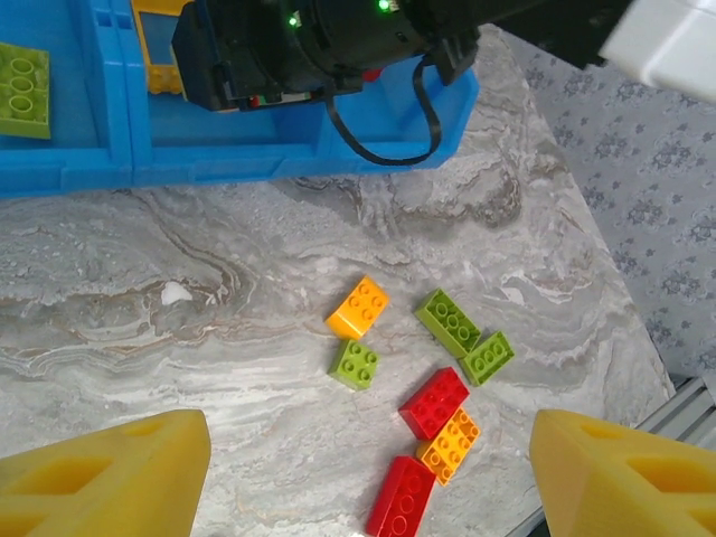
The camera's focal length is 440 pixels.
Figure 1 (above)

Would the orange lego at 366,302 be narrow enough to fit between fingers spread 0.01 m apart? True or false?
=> false
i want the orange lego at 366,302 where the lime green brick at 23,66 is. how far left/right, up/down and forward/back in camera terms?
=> left by 0.25 m, up by 0.18 m, back by 0.08 m
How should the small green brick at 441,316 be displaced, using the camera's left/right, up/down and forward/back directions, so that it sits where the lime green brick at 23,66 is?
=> left by 0.32 m, up by 0.19 m, back by 0.11 m
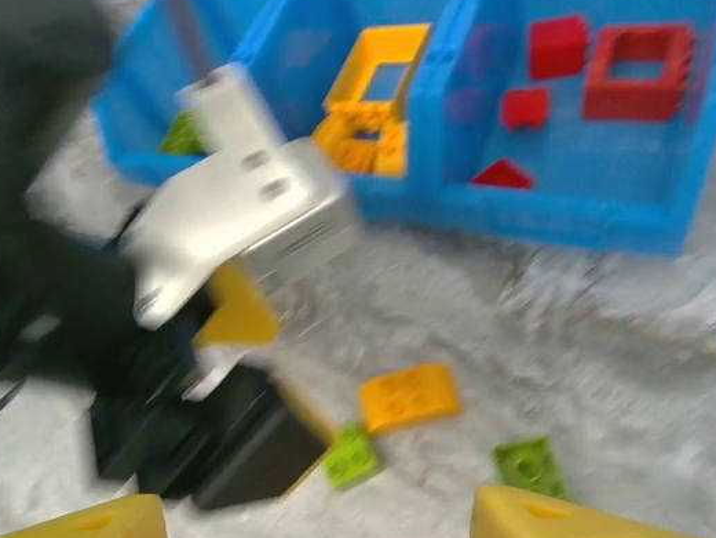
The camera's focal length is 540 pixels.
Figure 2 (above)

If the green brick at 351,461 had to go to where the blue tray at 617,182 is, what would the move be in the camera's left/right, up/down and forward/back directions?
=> right by 0.19 m, up by 0.18 m, forward by 0.05 m
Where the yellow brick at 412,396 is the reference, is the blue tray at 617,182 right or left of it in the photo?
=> right
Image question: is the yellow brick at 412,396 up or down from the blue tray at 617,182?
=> down
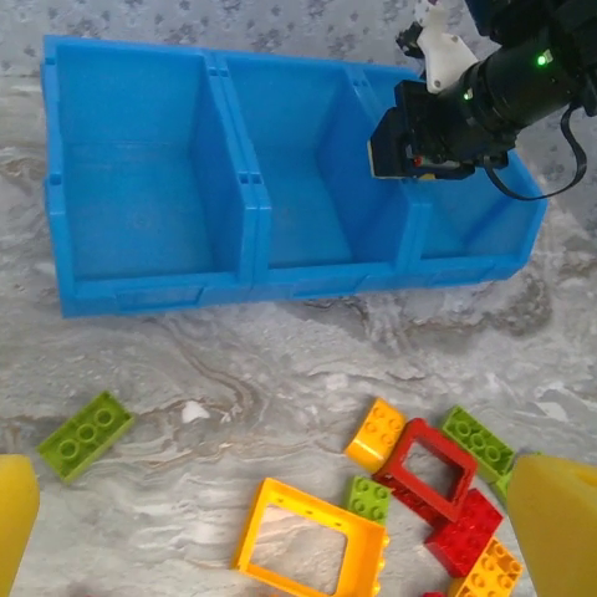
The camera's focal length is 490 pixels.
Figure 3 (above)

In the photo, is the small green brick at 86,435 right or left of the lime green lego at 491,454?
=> left
